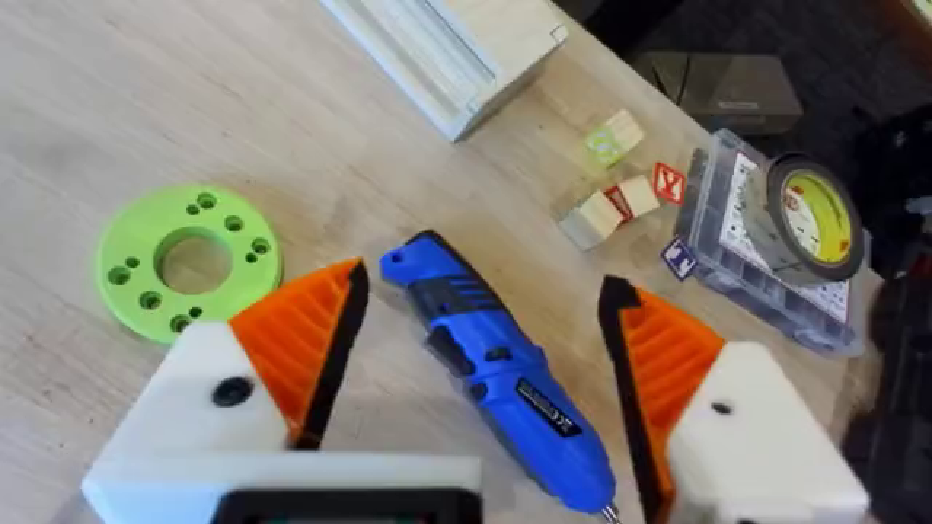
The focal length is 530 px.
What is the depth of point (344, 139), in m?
0.36
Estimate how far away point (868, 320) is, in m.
0.52
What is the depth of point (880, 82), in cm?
238.5
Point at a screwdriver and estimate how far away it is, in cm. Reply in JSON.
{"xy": [503, 382], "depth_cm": 31.0}
